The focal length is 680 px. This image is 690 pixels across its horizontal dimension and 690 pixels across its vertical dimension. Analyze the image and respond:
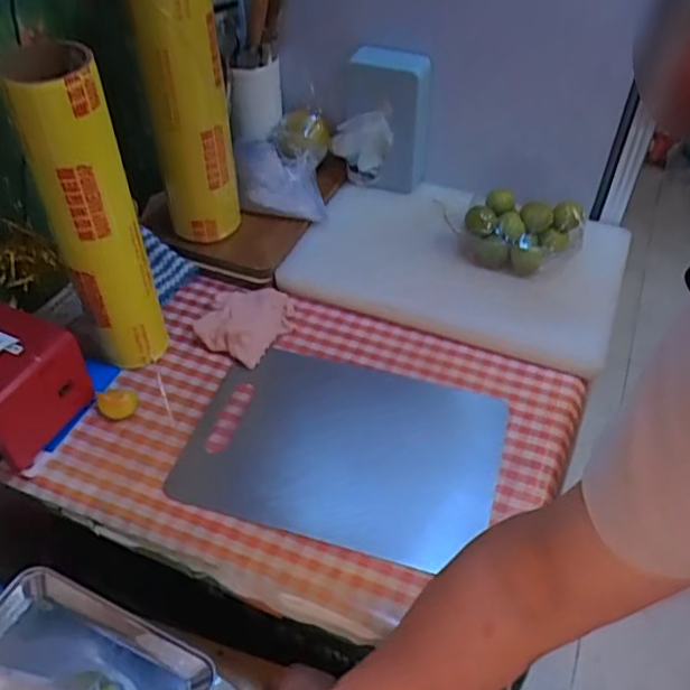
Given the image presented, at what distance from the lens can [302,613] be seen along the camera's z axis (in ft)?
2.14

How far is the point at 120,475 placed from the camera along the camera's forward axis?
2.458 ft

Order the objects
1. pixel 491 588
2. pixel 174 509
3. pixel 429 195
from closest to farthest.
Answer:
pixel 491 588 < pixel 174 509 < pixel 429 195

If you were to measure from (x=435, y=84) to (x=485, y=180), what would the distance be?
234mm

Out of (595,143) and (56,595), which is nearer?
(56,595)

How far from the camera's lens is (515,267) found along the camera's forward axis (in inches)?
36.46

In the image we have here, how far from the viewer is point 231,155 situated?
0.91 metres

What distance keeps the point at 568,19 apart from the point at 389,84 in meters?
0.35

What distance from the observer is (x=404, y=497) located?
0.72m

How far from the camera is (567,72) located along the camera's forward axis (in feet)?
3.66

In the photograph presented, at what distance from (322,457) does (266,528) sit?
0.10 meters

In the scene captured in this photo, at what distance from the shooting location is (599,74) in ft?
3.78

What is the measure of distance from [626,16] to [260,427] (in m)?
0.93

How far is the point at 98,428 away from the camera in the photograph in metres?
0.79

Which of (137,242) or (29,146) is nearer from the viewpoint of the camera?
(29,146)

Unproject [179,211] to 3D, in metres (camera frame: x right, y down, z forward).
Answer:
(-0.246, -0.200, 1.007)

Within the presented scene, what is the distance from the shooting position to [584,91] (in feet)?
3.80

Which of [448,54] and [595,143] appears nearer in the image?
[448,54]

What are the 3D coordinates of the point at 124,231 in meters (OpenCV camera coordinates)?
(-0.241, -0.124, 0.738)

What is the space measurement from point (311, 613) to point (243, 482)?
0.521 ft

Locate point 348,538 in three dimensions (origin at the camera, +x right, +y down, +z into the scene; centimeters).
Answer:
(0.4, 19.8, 69.2)

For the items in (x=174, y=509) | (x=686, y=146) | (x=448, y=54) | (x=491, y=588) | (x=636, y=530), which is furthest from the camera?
(x=686, y=146)

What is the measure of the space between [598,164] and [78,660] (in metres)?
1.13
